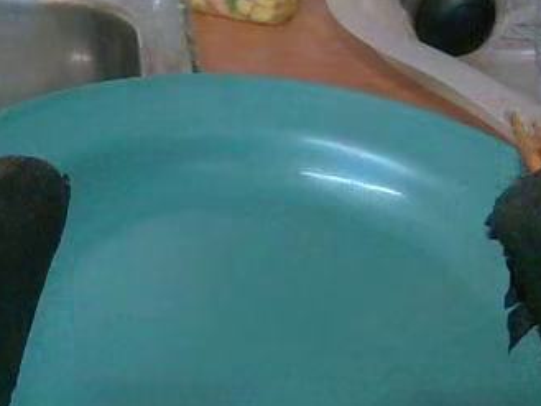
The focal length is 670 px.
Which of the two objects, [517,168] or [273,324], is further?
[517,168]

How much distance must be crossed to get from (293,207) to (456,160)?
0.062 meters

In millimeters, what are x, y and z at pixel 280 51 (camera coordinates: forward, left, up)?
(417, -6, 97)

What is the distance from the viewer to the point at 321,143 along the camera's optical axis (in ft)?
0.837

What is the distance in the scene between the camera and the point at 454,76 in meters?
0.342

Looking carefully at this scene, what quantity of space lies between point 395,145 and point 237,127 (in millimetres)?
60

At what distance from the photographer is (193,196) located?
0.236 m

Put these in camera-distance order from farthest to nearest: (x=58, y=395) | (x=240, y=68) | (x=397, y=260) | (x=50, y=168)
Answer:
(x=240, y=68)
(x=397, y=260)
(x=58, y=395)
(x=50, y=168)

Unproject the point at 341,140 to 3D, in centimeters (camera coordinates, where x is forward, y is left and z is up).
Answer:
(25.5, -2.7, 2.4)

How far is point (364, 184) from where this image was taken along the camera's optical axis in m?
0.249

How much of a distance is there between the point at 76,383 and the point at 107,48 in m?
0.321

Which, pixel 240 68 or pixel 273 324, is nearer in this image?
pixel 273 324

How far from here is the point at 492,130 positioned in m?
0.333

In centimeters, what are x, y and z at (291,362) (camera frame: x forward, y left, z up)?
(18.8, -0.5, -4.3)

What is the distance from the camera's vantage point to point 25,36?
18.42 inches

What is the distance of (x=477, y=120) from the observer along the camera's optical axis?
0.344 meters

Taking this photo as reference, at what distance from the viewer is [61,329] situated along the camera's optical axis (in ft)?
0.599

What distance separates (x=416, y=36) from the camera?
0.373m

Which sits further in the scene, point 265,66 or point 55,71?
point 55,71

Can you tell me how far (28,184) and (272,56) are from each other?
1.091ft

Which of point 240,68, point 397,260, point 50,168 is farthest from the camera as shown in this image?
point 240,68

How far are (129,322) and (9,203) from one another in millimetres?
113

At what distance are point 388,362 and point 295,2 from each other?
1.083ft
